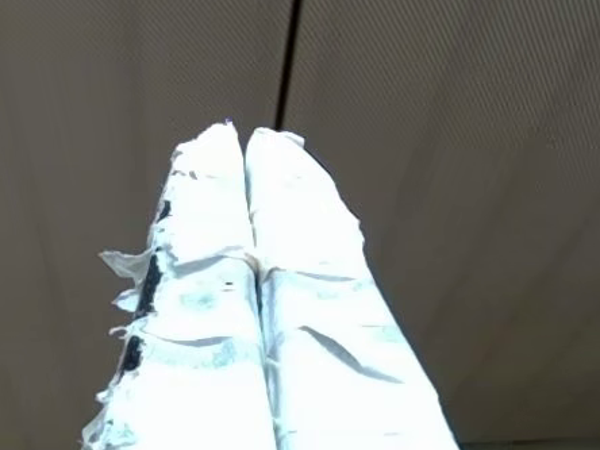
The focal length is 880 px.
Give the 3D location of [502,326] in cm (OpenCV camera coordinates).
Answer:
(11.1, 5.7, 51.7)

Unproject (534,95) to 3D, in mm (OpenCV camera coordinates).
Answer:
(83, -47, 332)

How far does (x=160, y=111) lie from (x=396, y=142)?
0.09m

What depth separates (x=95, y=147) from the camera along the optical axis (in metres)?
0.33

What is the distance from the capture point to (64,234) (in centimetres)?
37.4

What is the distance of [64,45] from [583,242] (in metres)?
0.27

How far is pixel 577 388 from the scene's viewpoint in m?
0.62

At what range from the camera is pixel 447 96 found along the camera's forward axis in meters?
0.33

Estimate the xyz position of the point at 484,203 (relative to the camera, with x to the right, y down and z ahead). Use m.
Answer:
(0.077, -0.010, 0.395)

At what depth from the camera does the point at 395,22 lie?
0.947 ft

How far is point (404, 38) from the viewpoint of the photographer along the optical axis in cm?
29.6

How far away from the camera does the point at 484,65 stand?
12.37 inches

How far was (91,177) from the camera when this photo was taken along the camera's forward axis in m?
0.34

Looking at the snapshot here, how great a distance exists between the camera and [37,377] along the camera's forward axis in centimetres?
50.8
